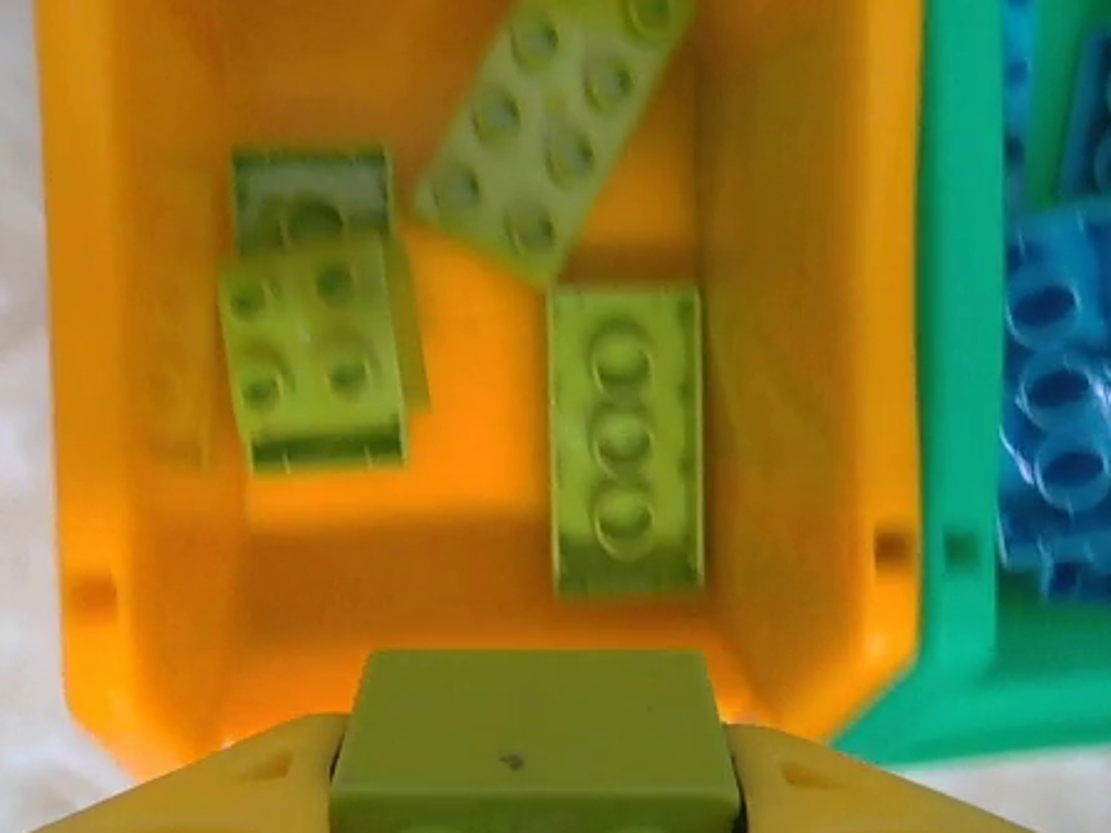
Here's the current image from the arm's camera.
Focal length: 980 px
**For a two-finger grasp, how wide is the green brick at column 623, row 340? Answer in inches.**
1.2

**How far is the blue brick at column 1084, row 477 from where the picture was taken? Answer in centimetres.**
18.4

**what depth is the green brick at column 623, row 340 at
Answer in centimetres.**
20.0

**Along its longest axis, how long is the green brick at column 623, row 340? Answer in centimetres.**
6.3

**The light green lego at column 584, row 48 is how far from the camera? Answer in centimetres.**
18.7

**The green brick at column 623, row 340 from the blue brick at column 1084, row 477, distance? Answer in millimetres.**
92

